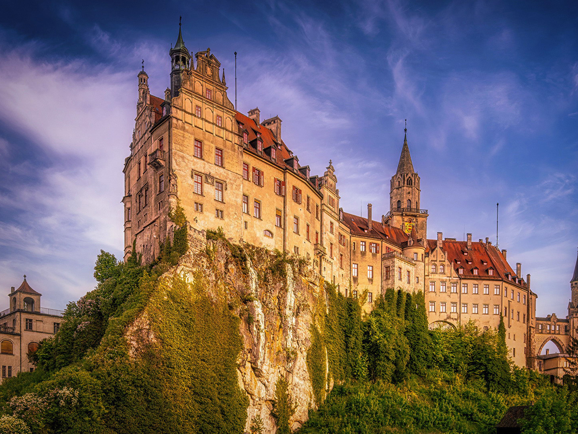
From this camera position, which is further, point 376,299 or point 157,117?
point 376,299

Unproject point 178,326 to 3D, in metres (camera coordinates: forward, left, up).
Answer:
(44.11, 7.83, -7.76)

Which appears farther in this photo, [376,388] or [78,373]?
[376,388]

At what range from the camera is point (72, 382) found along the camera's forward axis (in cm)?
4008

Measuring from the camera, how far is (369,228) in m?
76.5

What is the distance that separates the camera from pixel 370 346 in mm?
65161

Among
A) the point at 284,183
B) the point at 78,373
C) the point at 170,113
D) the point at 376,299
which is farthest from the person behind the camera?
the point at 376,299

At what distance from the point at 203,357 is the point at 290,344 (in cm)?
1184

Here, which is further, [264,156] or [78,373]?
[264,156]

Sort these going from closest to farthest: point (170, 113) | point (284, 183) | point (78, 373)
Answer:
point (78, 373) → point (170, 113) → point (284, 183)

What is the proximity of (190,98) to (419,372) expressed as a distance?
128 feet

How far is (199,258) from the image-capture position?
4797 cm

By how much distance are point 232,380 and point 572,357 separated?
50174 millimetres

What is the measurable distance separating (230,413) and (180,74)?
28089 mm

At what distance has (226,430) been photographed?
4473 centimetres

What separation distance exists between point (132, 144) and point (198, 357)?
77.1 feet

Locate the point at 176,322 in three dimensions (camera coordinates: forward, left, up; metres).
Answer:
(44.21, 7.93, -7.44)

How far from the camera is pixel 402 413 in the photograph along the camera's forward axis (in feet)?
192

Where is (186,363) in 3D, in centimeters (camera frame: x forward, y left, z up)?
(4363, 716, -1024)

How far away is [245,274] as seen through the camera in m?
51.5

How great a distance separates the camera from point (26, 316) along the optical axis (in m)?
75.8

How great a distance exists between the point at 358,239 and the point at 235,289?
2593 centimetres

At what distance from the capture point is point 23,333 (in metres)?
75.0
